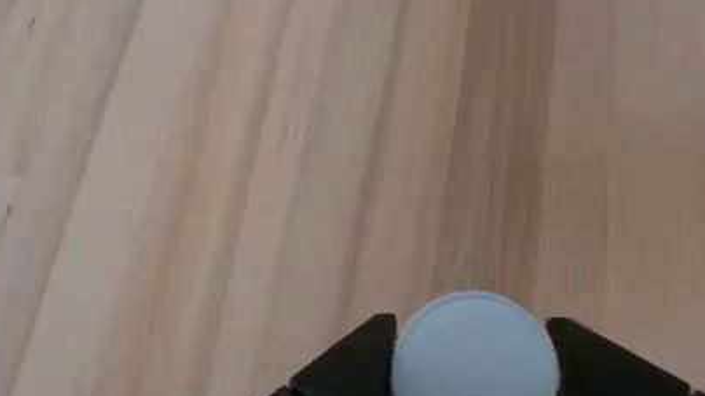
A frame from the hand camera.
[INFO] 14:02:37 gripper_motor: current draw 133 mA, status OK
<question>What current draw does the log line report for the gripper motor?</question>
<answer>The reported current draw is 133 mA.</answer>
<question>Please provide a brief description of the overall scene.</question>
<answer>A pale, round-topped object is positioned between two black gripper fingers at the bottom of the view. The rest of the photo shows a light brown wooden surface with visible grain and darker bands.</answer>
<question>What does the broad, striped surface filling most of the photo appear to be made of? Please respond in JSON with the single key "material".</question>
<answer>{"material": "wood"}</answer>
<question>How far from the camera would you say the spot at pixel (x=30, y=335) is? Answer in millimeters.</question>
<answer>177</answer>
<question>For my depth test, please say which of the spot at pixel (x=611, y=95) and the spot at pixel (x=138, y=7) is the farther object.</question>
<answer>spot at pixel (x=138, y=7)</answer>
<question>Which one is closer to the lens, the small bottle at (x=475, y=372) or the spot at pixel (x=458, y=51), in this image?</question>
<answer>small bottle at (x=475, y=372)</answer>
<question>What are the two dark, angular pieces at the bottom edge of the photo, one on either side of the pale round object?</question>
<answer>The gripper's fingers</answer>
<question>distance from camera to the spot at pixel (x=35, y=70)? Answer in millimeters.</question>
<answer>220</answer>
